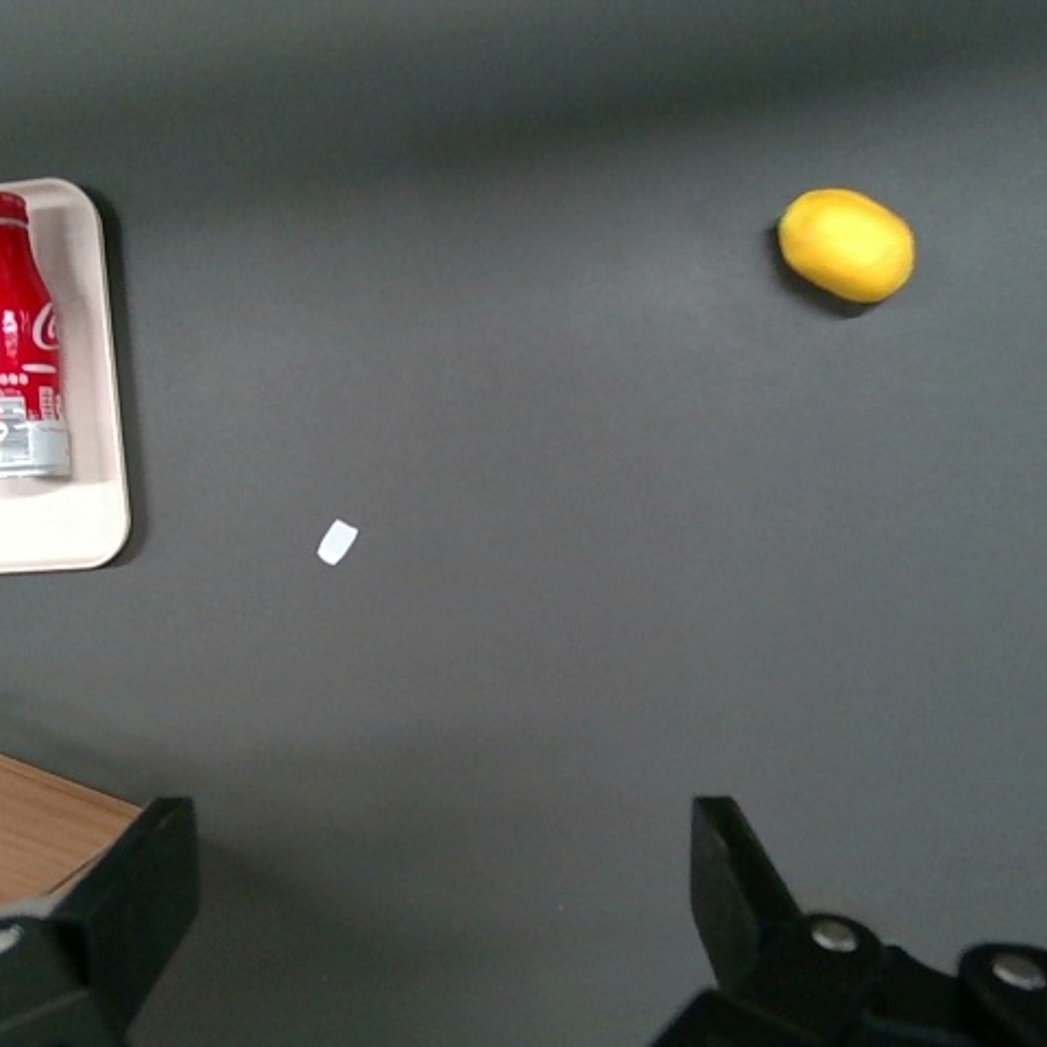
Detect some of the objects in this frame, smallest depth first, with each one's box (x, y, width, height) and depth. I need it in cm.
yellow lemon: [779, 188, 135, 115], 47.6 cm
small white eraser: [318, 519, 40, 46], 56.3 cm

